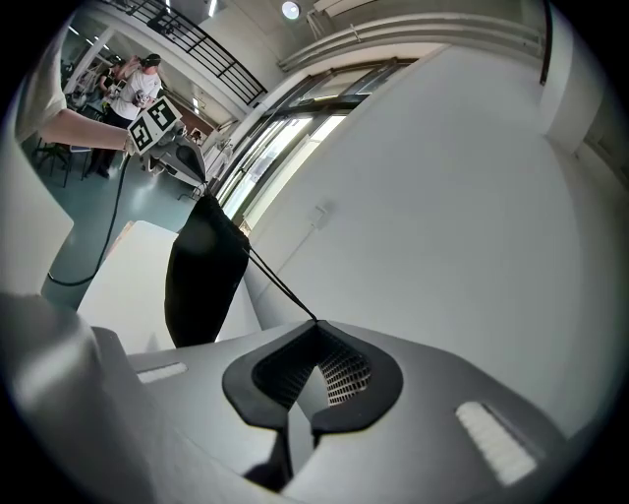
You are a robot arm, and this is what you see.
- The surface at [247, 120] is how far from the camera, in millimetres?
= 3163
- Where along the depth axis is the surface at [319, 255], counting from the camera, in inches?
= 25.0
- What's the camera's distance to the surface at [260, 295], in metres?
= 0.745
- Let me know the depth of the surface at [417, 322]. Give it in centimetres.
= 37.7
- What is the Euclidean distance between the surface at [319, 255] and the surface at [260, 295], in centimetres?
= 39.8
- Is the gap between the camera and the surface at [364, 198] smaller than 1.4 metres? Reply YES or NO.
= YES
